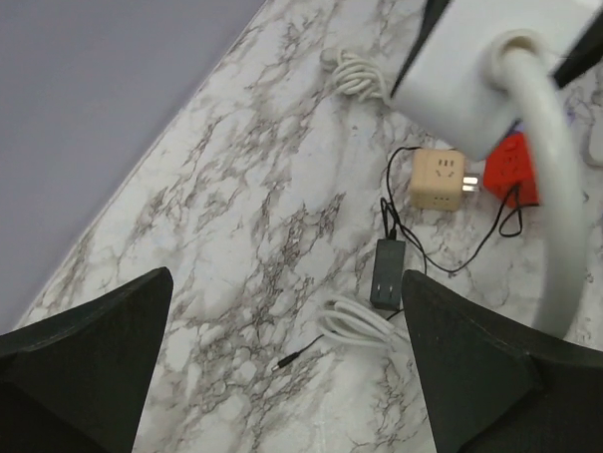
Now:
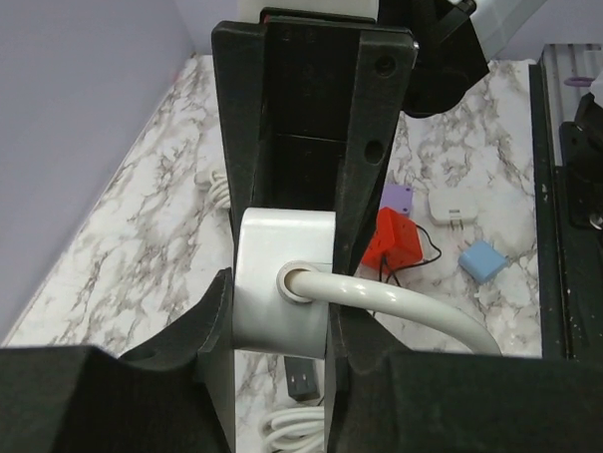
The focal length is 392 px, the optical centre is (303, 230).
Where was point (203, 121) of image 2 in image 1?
out of view
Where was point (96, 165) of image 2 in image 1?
[223, 22]
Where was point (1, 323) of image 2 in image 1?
[124, 163]
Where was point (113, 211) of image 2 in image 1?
[232, 75]
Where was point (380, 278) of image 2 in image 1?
[499, 213]
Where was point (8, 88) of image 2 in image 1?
out of view
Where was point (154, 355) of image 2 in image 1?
on the gripper
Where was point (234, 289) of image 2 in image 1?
moved
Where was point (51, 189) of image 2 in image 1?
[178, 40]
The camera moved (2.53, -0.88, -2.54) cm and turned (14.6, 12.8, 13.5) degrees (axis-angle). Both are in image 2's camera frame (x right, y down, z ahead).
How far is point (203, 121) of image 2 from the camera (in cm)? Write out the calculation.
Match in image 1: out of view, so can't triangulate
Depth by eye ~ 77.0 cm
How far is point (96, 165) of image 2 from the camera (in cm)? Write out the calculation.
Match in image 1: (223, 22)
Lens distortion: small
With the camera's turn undone = (223, 22) rotated by (-14.6, -12.8, -13.5) degrees = (102, 158)
Parallax in y = 158 - 165 = -7 px, too small to triangulate
Depth by eye ~ 69.8 cm
